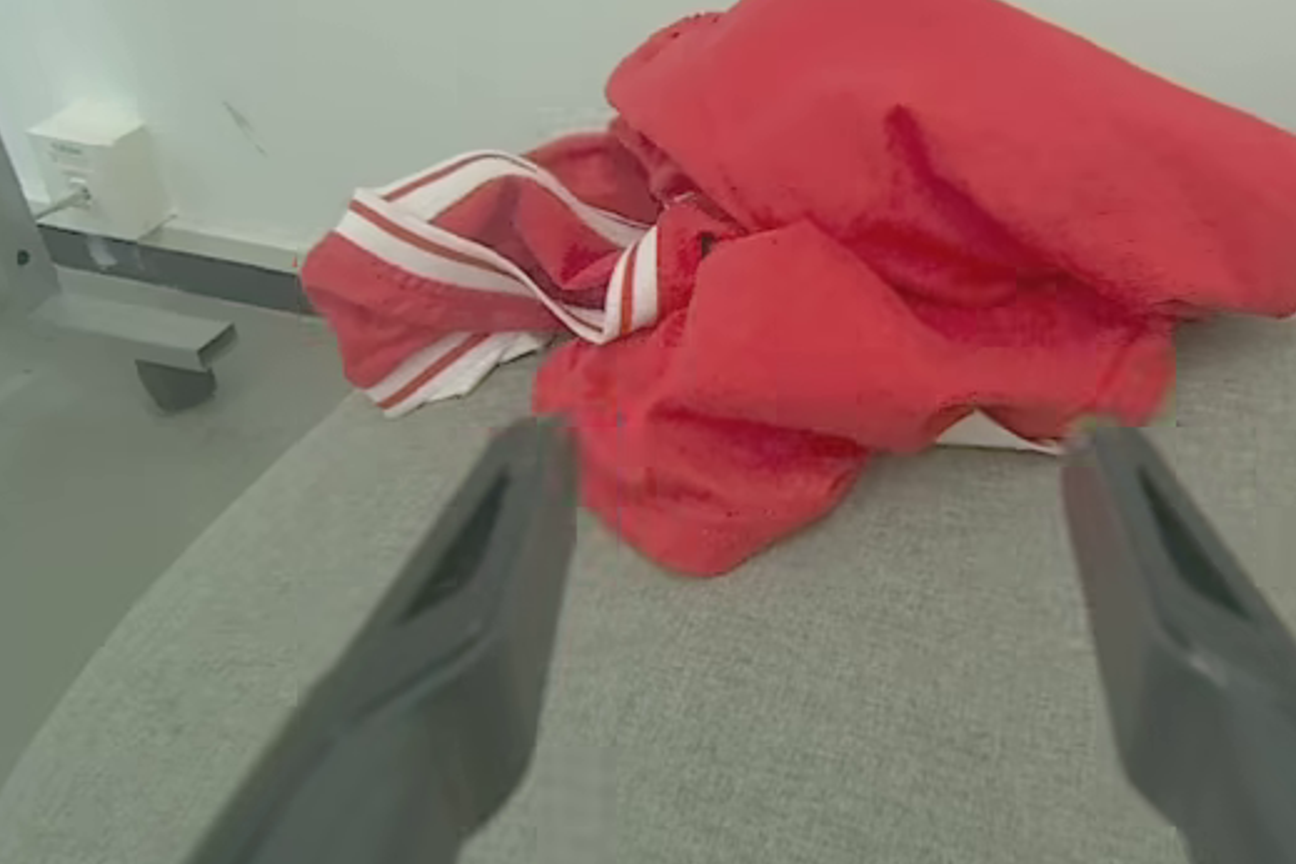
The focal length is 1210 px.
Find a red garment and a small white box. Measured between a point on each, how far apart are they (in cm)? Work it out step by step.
Red garment: pixel (892, 220), depth ~ 32.4 cm
Small white box: pixel (93, 146), depth ~ 93.3 cm
Gap in the image plane ~ 58.9 cm
Depth gap = 93.3 - 32.4 = 60.9 cm
Total distance = sqrt(gap in the image plane**2 + depth gap**2) = sqrt(58.9**2 + 60.9**2) = 84.7 cm
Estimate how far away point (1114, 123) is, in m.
0.319
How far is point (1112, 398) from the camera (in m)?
0.313
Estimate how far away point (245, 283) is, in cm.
101.3
